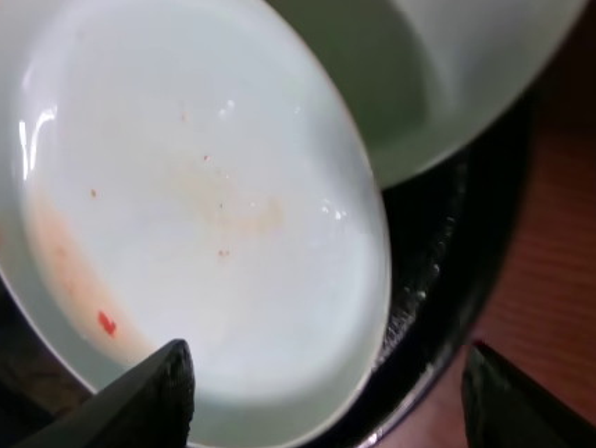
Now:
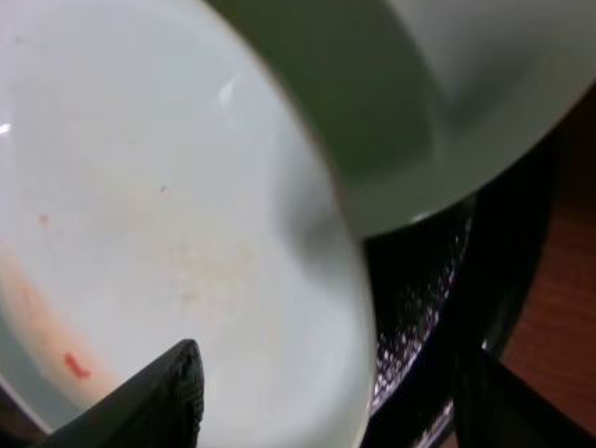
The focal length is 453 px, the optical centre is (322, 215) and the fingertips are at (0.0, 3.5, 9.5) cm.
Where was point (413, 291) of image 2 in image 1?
[413, 247]
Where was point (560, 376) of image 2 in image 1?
[542, 318]
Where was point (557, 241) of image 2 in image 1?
[535, 199]
